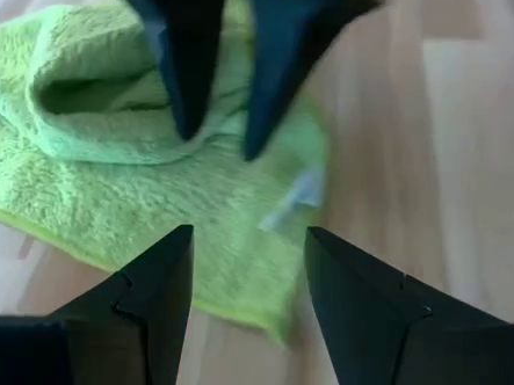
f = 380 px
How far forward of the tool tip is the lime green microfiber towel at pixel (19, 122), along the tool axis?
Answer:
3.9 inches
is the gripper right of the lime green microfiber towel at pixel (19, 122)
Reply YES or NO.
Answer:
YES
